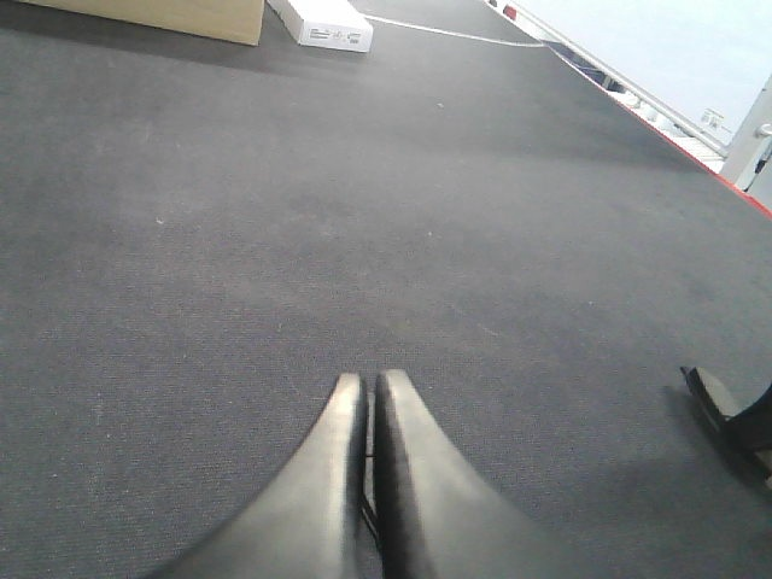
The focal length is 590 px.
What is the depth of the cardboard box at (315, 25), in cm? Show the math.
True size ≈ 15.5 cm
Endpoints: (286, 25), (370, 25)
Apparent size = 370 − 286 = 84 px
Distance = focal length × true size ÷ apparent size = 590 × 15.5 ÷ 84 = 108.9 cm
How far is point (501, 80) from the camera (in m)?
1.187
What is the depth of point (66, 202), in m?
0.537
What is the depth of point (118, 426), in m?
0.369
